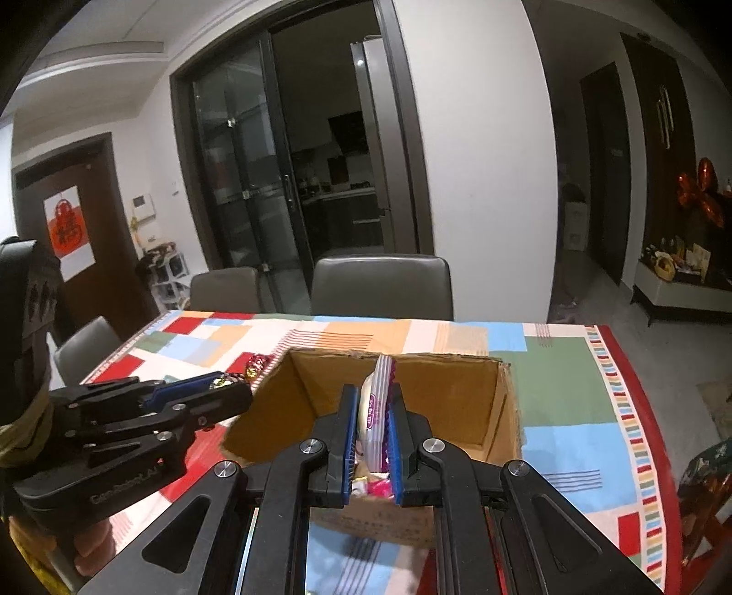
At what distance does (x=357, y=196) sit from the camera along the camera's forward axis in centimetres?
318.3

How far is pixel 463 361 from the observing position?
9.92 inches

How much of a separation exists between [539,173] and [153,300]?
2704mm

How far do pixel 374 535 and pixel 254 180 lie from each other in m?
1.78

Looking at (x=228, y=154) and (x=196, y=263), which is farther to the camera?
(x=196, y=263)

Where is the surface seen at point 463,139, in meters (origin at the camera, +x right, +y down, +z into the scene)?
(0.395, -0.739, 0.977)

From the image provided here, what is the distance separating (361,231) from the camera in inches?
134.05

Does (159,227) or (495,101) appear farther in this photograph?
(159,227)

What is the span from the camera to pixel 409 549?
0.22 m

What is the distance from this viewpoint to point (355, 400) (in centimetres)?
10.6

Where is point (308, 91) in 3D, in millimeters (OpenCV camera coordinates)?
(-781, -2821, 2679)

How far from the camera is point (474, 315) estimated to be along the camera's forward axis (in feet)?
4.60

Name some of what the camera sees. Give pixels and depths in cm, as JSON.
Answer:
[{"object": "flat white packet", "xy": [378, 408], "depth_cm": 10.2}]

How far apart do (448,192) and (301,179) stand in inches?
114.42

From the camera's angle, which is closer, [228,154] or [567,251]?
[228,154]

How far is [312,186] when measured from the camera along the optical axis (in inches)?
138.00

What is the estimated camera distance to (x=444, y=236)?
1236mm

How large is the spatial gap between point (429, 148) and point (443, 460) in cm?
125.4
